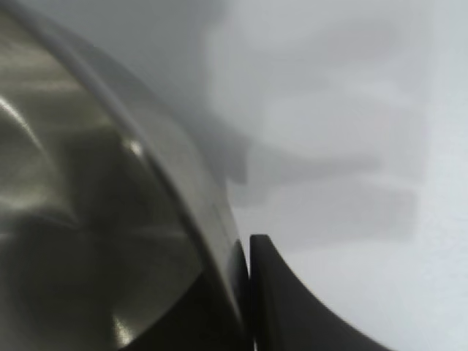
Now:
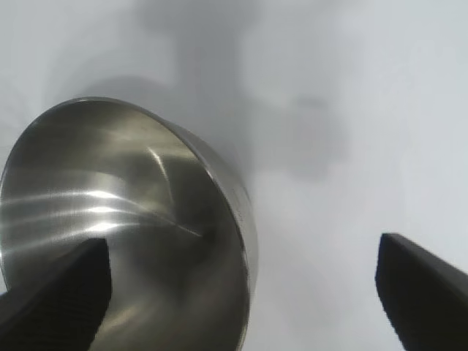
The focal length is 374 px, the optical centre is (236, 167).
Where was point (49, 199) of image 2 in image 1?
out of view
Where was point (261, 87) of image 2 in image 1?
out of view
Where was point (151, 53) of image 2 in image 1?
out of view
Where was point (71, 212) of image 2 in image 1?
out of view
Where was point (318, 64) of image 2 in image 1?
out of view
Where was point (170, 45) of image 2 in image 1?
out of view
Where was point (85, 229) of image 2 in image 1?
out of view
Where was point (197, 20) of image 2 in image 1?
out of view
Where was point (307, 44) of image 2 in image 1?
out of view
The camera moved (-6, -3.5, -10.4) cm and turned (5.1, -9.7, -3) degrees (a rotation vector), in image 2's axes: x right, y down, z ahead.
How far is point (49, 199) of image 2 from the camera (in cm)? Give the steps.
In image 1: out of view, so can't triangulate
Estimated depth ~ 25.7 cm
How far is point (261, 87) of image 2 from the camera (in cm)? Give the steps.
In image 1: out of view, so can't triangulate
Estimated depth ~ 27.0 cm
